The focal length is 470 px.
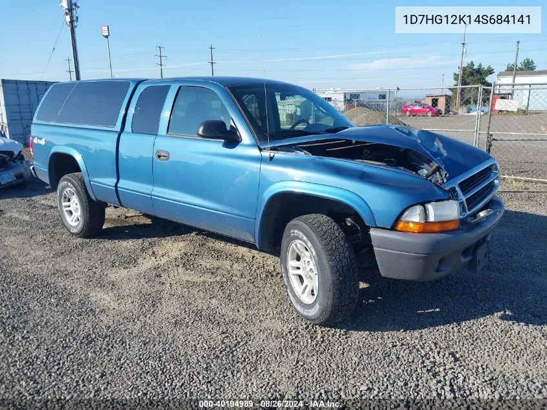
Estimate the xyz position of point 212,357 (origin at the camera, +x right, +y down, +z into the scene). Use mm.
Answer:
(-432, 1073, 3289)

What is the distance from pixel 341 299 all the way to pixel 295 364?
58 centimetres

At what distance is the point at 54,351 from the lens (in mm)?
3384

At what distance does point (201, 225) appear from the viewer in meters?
4.61

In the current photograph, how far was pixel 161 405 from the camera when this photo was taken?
9.16 ft

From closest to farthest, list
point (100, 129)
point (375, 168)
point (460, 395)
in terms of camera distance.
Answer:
1. point (460, 395)
2. point (375, 168)
3. point (100, 129)

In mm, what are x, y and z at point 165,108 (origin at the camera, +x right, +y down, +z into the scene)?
(-1123, -1005, 4859)

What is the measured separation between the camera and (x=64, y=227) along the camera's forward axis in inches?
259

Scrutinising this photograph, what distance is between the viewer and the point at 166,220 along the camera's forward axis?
6.82m

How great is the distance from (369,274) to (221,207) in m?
1.46

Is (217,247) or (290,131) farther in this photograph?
(217,247)

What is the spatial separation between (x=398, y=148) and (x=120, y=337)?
2.84 metres

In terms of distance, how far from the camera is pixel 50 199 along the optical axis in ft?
27.7

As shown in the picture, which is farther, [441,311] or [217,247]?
[217,247]

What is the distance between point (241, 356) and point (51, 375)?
1262 millimetres

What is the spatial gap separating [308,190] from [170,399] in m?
1.74

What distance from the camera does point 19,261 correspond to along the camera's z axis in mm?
5260

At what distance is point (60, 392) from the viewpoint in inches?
115

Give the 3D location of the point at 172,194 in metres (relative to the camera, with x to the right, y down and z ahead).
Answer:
(-1.02, -0.10, 4.70)

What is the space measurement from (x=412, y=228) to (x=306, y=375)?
4.01 ft

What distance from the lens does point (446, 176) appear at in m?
3.56

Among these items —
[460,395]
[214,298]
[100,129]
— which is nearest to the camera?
[460,395]

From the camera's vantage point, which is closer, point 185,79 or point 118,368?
point 118,368
